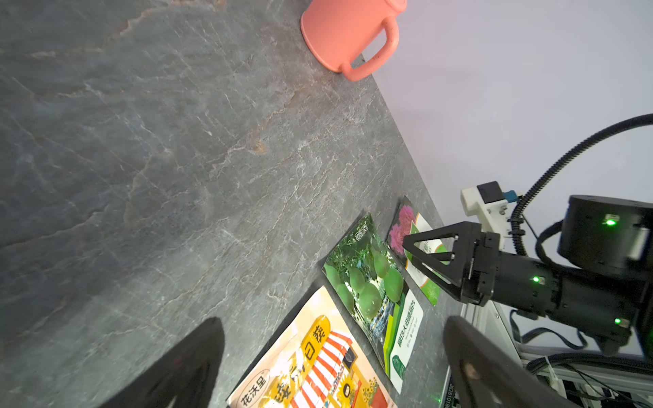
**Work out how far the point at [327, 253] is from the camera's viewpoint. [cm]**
26.1 centimeters.

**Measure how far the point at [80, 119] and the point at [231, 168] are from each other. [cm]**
9.9 centimeters.

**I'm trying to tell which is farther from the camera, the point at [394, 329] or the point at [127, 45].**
The point at [394, 329].

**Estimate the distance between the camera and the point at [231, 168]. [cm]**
21.3 centimeters.

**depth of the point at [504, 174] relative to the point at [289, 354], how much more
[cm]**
24.2 centimeters.

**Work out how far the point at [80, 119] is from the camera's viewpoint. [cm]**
15.4 centimeters.

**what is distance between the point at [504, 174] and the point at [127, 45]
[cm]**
56.8 centimeters.

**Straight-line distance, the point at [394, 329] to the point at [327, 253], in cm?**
13.9 centimeters.

